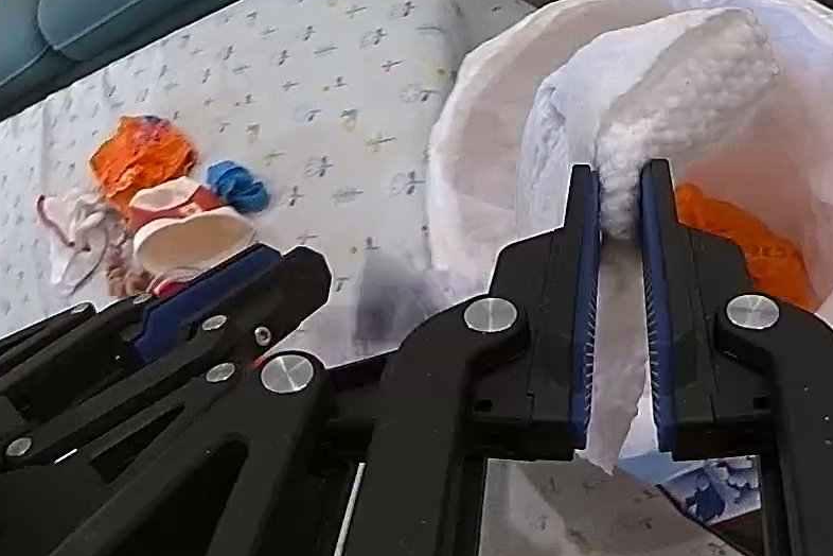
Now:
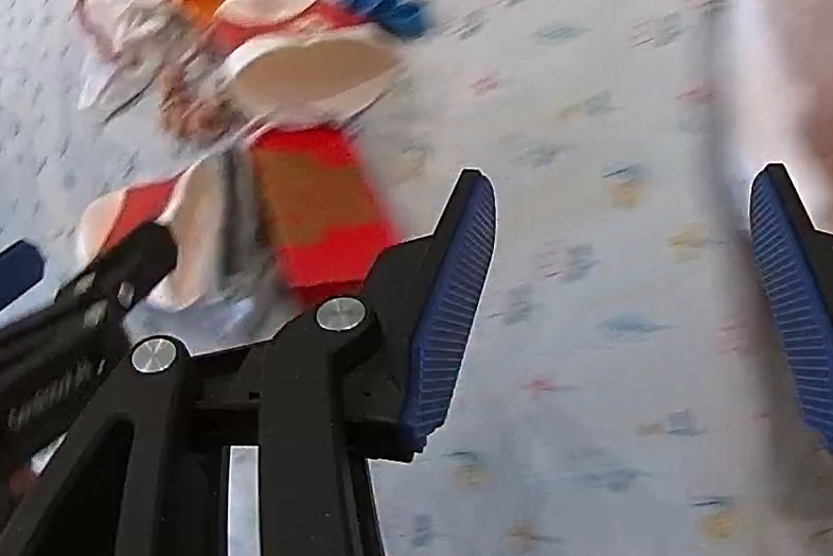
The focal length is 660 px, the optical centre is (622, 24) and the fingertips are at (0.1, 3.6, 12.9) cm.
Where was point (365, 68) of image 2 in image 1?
[228, 235]
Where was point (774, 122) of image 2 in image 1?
[454, 249]
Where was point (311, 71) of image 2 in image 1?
[191, 241]
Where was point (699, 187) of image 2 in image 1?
[430, 299]
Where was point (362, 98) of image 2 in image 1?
[230, 256]
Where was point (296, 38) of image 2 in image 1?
[180, 218]
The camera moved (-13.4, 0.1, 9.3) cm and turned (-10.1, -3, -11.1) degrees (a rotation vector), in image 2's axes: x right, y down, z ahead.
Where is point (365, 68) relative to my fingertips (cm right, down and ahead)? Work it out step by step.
Same point in image 1: (228, 235)
Lens distortion: too large to triangulate
Estimated depth ≈ 29.4 cm
Right of the camera ≈ -12.1 cm
Down from the camera ≈ 2.1 cm
From the fingertips = (right, down, depth) - fingertips = (-12.1, 2.1, 29.4) - (0.1, 3.6, 12.9) = (-12.2, -1.5, 16.5) cm
Is that point where the fingertips would close? no
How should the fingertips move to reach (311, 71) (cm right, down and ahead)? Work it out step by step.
Same point in image 1: (191, 241)
Lens distortion: too large to triangulate
Estimated depth ≈ 27.2 cm
Right of the camera ≈ -14.0 cm
Down from the camera ≈ 2.1 cm
From the fingertips = (right, down, depth) - fingertips = (-14.0, 2.1, 27.2) - (0.1, 3.6, 12.9) = (-14.1, -1.5, 14.3) cm
Is that point where the fingertips would close? no
